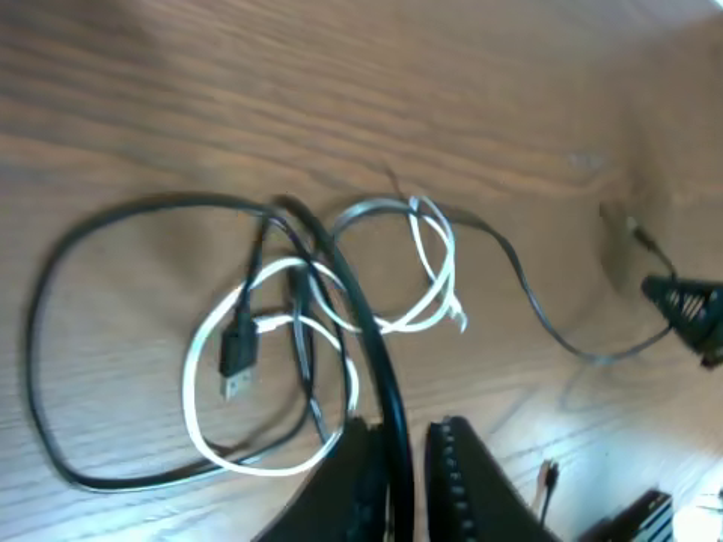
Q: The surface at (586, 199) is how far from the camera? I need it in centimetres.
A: about 52.6 centimetres
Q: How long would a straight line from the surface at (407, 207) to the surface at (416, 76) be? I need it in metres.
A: about 0.103 metres
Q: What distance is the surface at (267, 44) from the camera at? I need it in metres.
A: about 0.304 metres
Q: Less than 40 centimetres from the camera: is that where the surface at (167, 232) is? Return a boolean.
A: true
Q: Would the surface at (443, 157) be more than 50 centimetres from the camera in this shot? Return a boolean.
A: false
